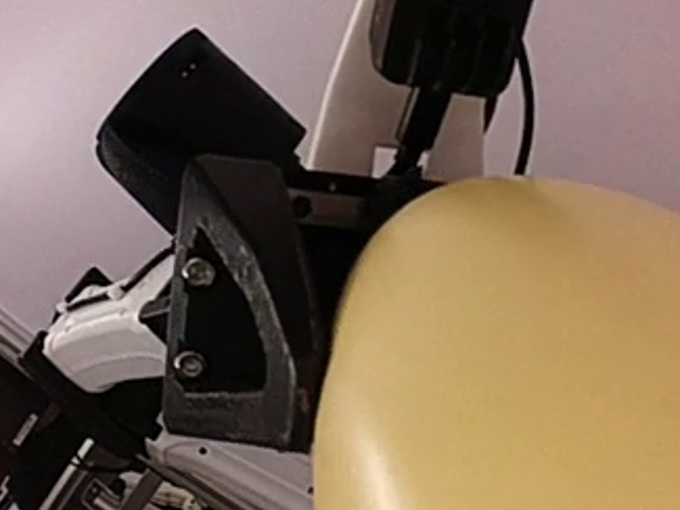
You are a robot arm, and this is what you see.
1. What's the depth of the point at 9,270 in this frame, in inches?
From the lens, the point at 9,270 is about 29.1 in away.
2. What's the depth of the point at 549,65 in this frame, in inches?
From the lens, the point at 549,65 is about 22.9 in away.
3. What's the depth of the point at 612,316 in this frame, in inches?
From the lens, the point at 612,316 is about 3.2 in away.
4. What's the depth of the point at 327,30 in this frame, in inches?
From the lens, the point at 327,30 is about 23.7 in away.
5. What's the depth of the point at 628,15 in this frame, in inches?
From the lens, the point at 628,15 is about 21.9 in away.
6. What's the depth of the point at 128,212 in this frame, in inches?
From the lens, the point at 128,212 is about 27.1 in away.
